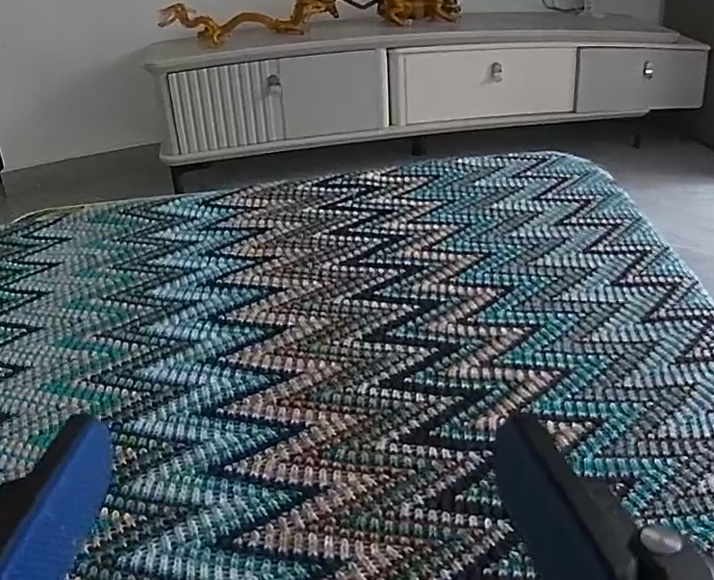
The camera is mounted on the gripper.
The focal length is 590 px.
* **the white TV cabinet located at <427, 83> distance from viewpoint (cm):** 155
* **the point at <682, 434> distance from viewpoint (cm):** 26
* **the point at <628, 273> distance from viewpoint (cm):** 38
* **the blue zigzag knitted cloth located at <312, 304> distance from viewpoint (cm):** 37
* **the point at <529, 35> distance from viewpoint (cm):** 154
